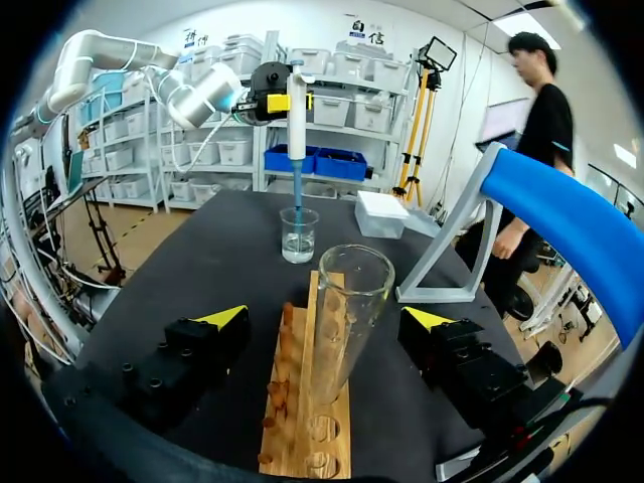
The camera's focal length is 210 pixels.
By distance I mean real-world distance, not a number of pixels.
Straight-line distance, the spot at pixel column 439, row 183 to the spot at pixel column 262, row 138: 203 cm.
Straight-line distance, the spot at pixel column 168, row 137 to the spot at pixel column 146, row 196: 81 cm.
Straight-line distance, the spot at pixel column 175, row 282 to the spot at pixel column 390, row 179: 177 cm.
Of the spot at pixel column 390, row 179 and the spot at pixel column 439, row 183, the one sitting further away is the spot at pixel column 439, row 183.
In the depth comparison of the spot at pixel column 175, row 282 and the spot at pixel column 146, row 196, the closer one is the spot at pixel column 175, row 282.
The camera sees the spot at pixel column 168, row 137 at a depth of 186 cm.
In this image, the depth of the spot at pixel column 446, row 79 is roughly 161 cm.
